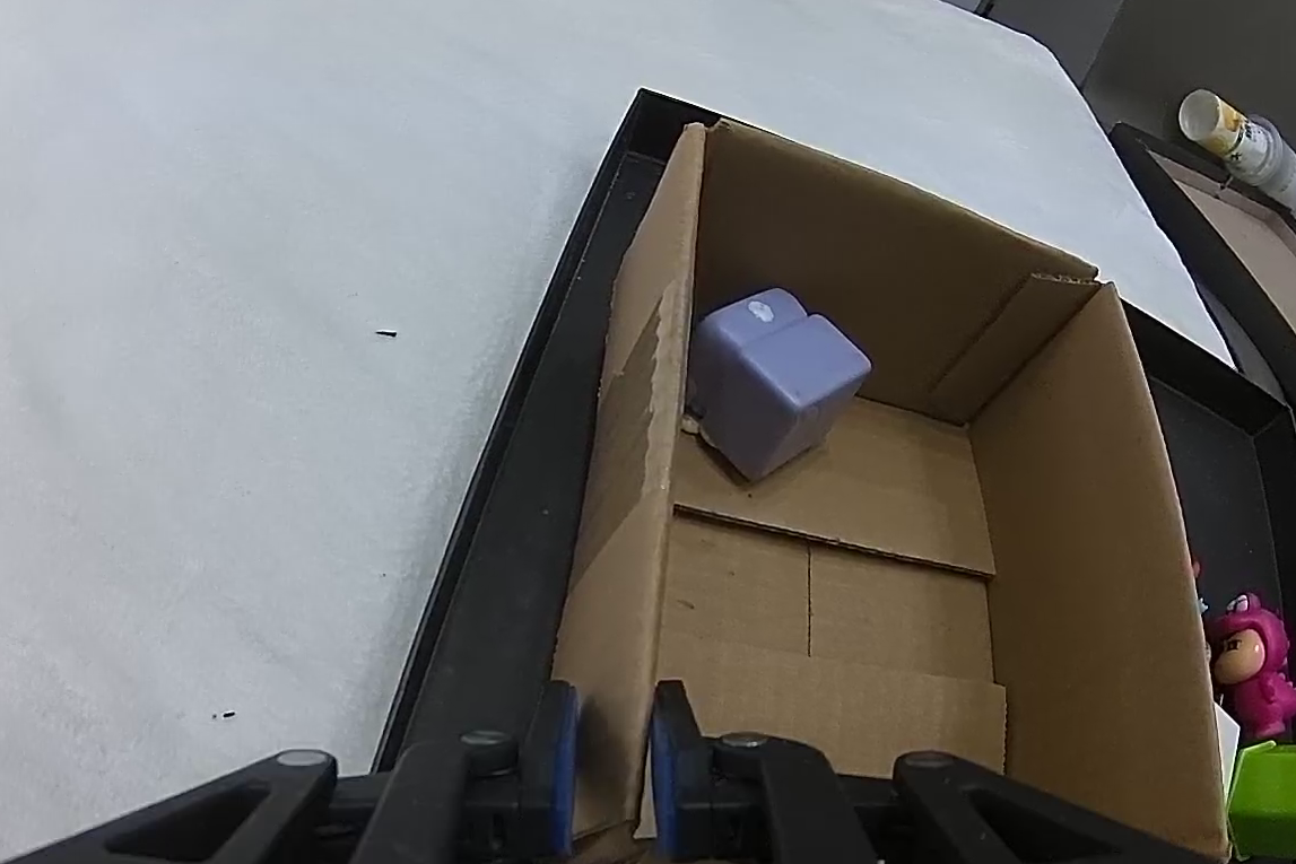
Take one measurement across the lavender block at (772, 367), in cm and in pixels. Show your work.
Physical span ≈ 5.0 cm
Opposite edges: (707, 442), (820, 314)
Apparent span = √((820 − 707)² + (442 − 314)²) = 171 px
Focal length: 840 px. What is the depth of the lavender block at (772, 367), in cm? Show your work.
Depth = focal length × physical span / apparent span = 840 × 5.0 / 171 = 24.6 cm
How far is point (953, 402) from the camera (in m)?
0.28
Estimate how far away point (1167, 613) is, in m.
0.17
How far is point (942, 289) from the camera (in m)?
0.24
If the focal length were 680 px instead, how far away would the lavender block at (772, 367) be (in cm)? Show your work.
Depth = focal length × physical span / apparent span = 680 × 5.0 / 171 = 19.9 cm
